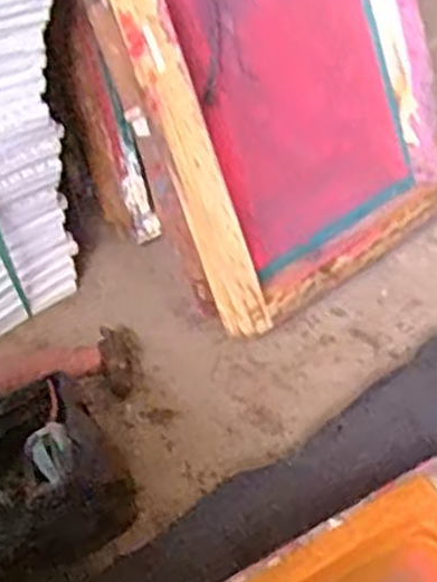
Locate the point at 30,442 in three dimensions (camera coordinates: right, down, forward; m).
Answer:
(-0.162, 0.131, 0.703)

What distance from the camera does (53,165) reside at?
0.870 metres

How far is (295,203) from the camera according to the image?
3.065 ft

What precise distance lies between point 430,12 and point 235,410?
84.3 centimetres

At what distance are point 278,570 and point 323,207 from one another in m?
0.447

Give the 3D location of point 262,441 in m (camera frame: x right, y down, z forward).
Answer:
(0.042, 0.148, 0.811)

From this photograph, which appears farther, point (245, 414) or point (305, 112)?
point (305, 112)

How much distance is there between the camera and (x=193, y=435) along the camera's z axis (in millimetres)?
798

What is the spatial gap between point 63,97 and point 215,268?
9.17 inches

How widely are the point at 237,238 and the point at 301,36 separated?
0.765ft

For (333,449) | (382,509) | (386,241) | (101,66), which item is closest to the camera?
(382,509)

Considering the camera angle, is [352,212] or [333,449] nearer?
[333,449]

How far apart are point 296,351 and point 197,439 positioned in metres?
0.161

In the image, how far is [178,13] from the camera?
77.6 centimetres

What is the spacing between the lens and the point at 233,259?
85.0cm

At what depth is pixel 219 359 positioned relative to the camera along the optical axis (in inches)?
34.60

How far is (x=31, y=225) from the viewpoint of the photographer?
889 millimetres

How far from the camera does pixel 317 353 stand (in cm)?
88.6

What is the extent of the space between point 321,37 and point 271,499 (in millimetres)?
496

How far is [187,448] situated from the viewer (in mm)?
787

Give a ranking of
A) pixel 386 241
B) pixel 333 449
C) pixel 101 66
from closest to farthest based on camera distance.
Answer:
1. pixel 333 449
2. pixel 101 66
3. pixel 386 241

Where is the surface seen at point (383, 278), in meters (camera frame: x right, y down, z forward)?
(0.186, -0.013, 0.955)

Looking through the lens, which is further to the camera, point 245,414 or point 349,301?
point 349,301
